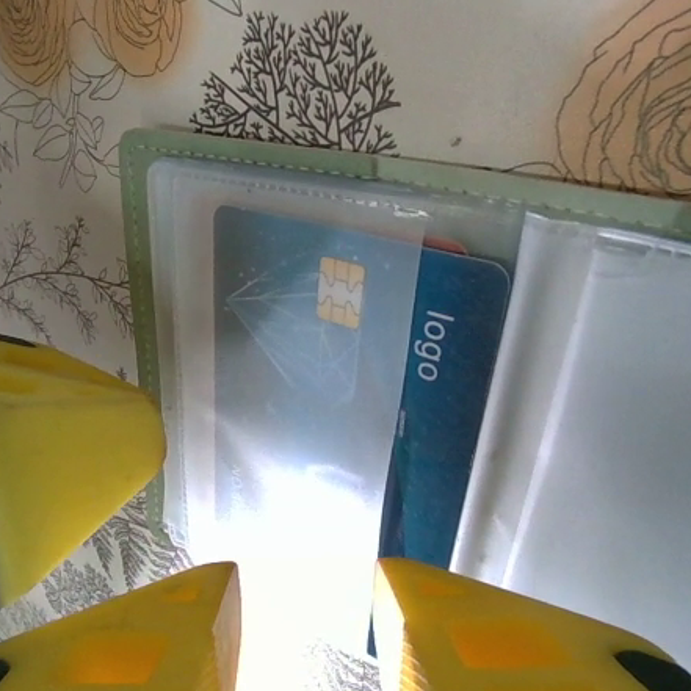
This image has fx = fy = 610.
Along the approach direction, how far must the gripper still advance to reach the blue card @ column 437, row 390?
2.0 cm

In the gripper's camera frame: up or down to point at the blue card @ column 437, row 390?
Up

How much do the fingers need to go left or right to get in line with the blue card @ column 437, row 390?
Right: 2.2 cm

